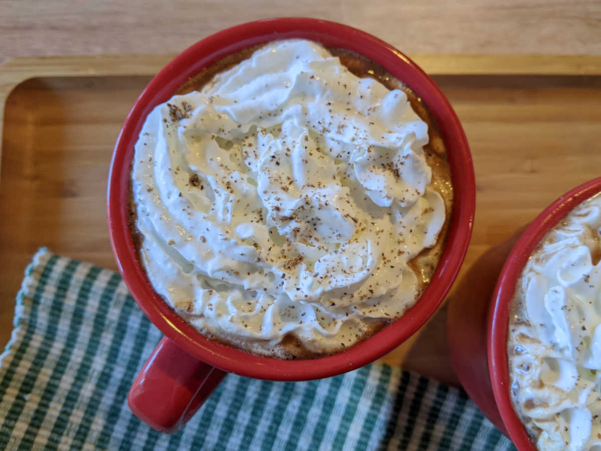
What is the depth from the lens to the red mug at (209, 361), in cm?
13.0
